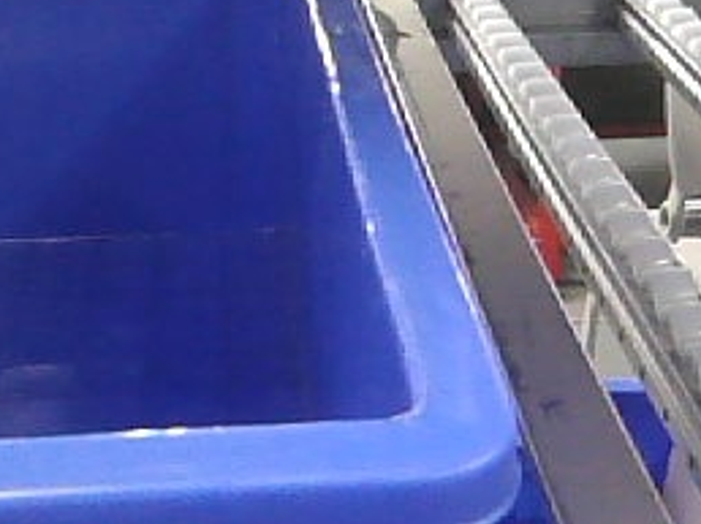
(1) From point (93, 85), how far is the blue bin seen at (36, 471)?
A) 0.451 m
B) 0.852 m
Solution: A)
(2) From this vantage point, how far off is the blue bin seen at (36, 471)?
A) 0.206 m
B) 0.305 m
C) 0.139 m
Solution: A)
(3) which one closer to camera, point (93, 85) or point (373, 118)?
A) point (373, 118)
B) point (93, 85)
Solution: A)
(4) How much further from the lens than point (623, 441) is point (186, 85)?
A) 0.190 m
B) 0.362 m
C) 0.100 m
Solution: A)
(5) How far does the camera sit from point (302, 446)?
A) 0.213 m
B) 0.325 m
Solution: A)
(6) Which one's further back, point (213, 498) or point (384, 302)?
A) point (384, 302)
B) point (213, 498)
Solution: A)
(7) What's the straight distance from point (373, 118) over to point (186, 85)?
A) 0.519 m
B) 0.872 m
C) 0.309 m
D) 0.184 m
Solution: C)
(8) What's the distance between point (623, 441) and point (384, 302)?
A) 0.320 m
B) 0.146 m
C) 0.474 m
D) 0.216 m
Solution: D)
